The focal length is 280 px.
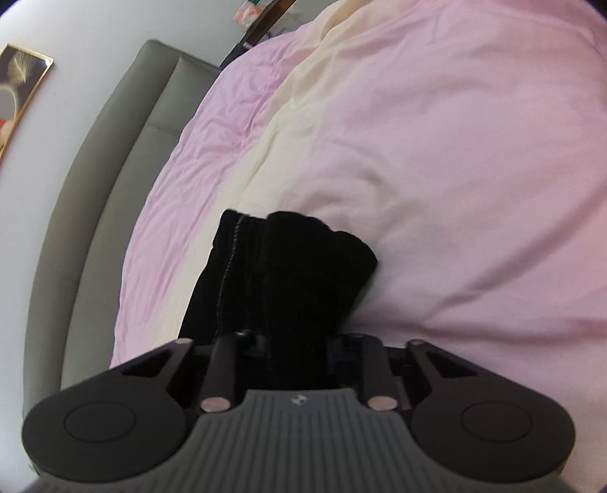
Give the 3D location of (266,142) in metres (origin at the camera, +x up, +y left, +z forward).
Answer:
(0.142, 0.045, 0.333)

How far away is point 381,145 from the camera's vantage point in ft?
0.536

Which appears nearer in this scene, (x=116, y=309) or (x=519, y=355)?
(x=519, y=355)

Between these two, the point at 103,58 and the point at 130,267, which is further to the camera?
the point at 103,58

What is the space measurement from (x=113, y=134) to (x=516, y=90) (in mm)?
1110

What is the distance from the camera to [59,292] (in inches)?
30.54

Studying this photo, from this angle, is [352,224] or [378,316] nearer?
[378,316]

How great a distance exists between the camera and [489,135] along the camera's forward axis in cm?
10.4

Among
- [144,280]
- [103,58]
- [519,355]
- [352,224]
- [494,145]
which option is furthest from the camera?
[103,58]

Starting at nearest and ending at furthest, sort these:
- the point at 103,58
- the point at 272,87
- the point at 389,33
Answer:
1. the point at 389,33
2. the point at 272,87
3. the point at 103,58

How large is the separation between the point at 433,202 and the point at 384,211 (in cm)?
2.8

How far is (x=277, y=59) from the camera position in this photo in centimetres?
44.2

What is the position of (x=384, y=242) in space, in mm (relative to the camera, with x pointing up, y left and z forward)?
(6, -39, 132)

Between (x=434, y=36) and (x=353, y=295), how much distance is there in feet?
0.654

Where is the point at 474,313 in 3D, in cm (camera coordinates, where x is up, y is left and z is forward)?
(-2.1, -6.2, 8.8)

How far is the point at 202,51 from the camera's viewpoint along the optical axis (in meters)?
0.939

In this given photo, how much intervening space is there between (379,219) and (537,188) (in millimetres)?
81

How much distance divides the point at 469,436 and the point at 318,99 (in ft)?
0.977

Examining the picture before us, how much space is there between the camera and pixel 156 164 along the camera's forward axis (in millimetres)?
830

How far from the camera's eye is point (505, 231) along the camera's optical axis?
8.8 cm

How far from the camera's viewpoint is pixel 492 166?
3.91 inches

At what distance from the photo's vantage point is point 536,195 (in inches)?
3.17

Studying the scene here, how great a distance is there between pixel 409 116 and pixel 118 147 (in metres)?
1.014
